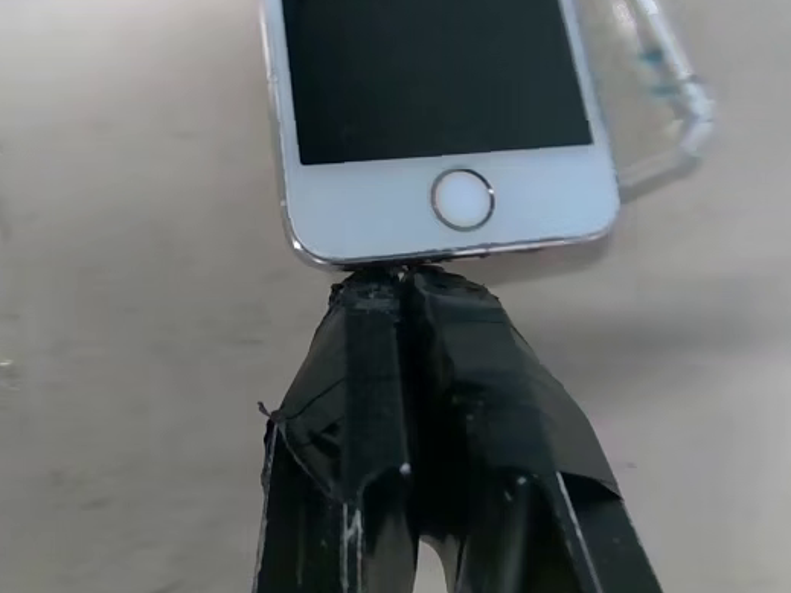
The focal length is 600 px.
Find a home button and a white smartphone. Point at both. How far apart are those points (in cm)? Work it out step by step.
Home button: at (461, 195), depth ≈ 10.1 cm
White smartphone: at (438, 119), depth ≈ 10.2 cm
Offset across the image ≈ 1.4 cm
Depth offset = 10.2 - 10.1 = 0.1 cm
Total distance = √(offset across the image² + depth offset²) = √(1.4² + 0.1²) = 1.4 cm
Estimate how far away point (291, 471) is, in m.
0.060
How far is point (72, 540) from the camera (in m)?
0.101
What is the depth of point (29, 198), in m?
0.112
